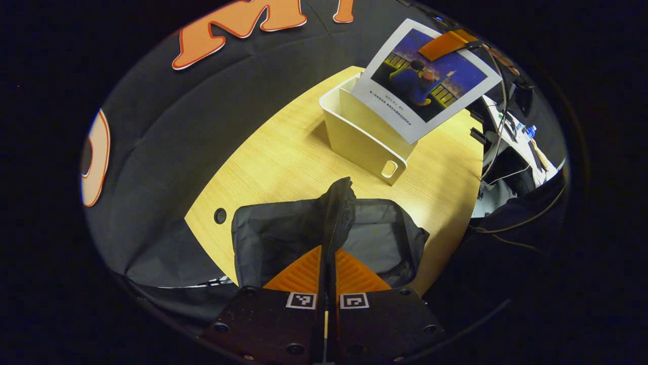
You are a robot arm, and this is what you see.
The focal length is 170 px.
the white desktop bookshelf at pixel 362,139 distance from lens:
32.2 cm
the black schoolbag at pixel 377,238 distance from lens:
34.2 cm
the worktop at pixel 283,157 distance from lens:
48.5 cm
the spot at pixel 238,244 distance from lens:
30.5 cm
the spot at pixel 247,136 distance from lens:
51.8 cm
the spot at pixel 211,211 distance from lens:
44.7 cm
